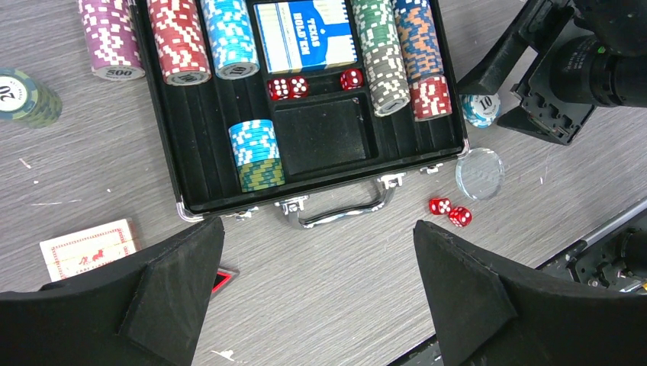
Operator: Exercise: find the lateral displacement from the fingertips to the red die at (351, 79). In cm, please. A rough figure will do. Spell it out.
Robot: right by three centimetres
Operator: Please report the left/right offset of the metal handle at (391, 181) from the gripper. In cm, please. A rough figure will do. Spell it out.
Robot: right by seven centimetres
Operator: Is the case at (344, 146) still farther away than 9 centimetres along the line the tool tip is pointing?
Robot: yes
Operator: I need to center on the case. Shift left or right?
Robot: right
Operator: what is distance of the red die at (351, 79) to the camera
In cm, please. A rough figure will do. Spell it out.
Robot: thirty-three centimetres
